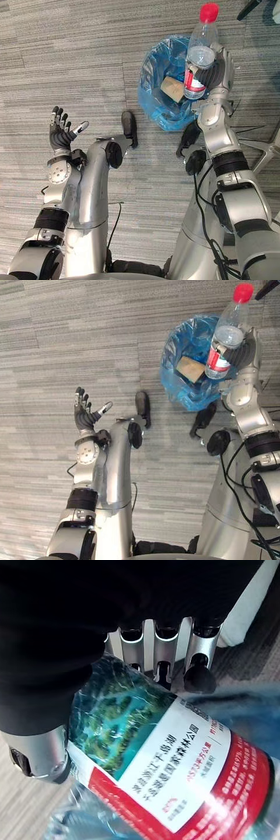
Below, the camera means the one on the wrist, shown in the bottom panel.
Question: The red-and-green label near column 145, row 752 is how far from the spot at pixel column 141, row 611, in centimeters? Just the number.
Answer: 5.7

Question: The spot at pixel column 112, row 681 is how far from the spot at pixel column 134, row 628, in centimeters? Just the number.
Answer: 6.5

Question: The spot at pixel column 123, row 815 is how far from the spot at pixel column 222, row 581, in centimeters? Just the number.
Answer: 10.7

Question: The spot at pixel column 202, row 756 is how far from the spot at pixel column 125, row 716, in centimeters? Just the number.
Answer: 3.7

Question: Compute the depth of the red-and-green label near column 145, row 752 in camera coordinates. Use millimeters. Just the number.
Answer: 74

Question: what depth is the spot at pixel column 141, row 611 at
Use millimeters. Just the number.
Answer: 71

